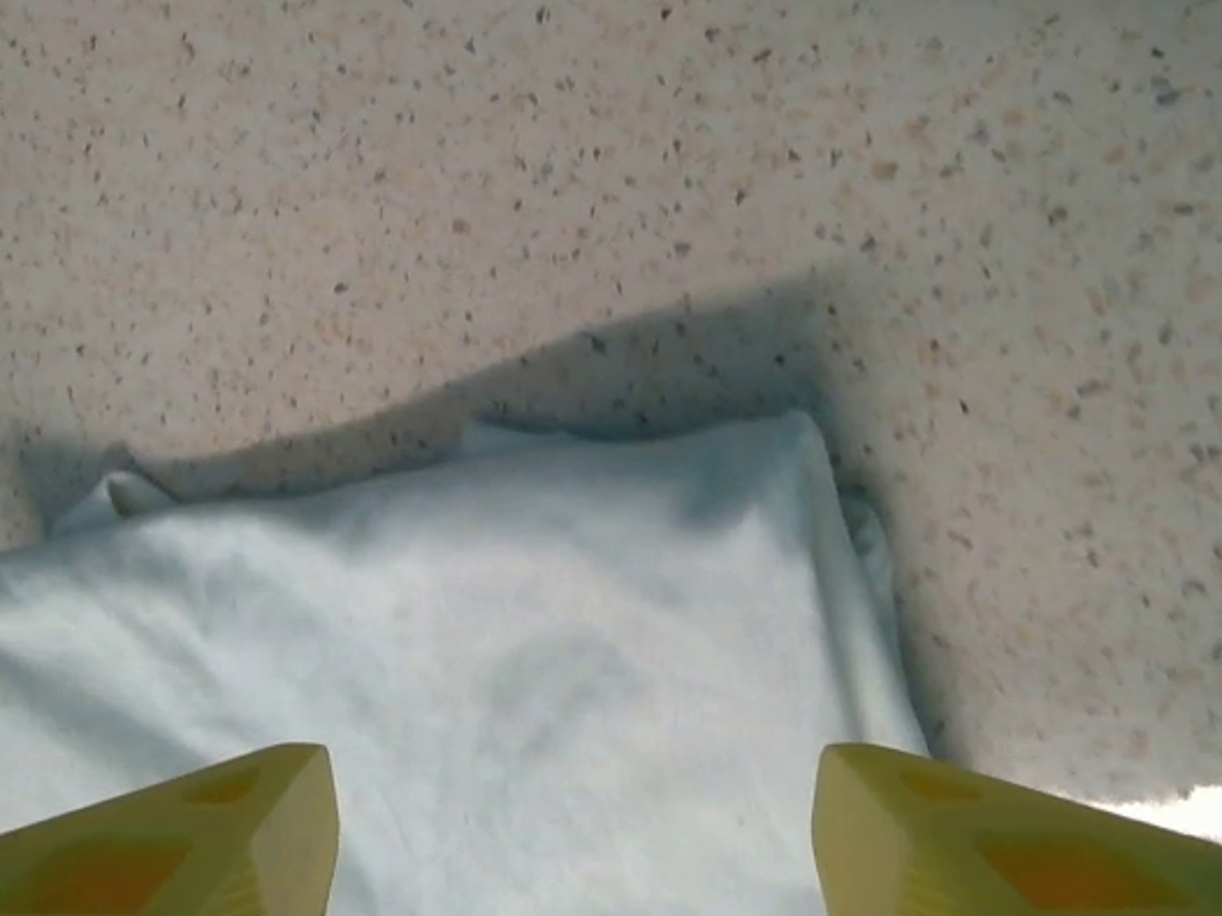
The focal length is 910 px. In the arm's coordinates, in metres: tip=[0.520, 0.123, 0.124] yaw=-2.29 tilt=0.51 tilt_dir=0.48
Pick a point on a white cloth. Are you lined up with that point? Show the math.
White cloth: pixel (573, 662)
Spot straight below the gripper: (784, 525)
Error right in the picture ~ -0.044 m
Error up in the picture ~ -0.040 m
Picture right, in the arm's axes = (cos(yaw), sin(yaw)) = (cos(-2.29), sin(-2.29)) = (-0.659, -0.752)
Picture up, in the arm's axes = (-sin(yaw), cos(yaw)) = (0.752, -0.659)
Move = error right * picture right + error up * picture up = -0.044 * (-0.659, -0.752) + (-0.040) * (0.752, -0.659) = (-0.001, 0.059) m
Target = tip + move = (0.520, 0.123) + (-0.001, 0.059) = (0.519, 0.182) m
Length of the move = sqrt((-0.001)**2 + 0.059**2) = 0.059 m
Lined up (within 0.02 m)? 0.059 >= 0.02, so no
